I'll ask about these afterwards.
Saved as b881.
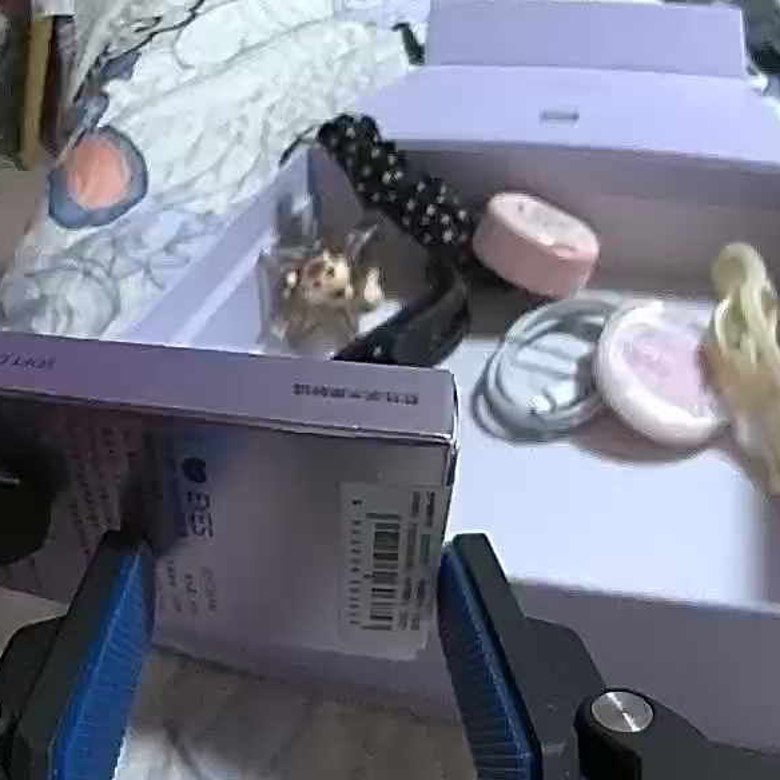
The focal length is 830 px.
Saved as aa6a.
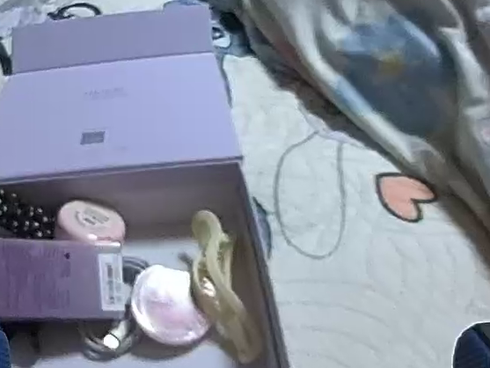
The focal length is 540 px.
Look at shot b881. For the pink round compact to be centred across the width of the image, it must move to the left.
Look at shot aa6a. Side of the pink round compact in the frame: left.
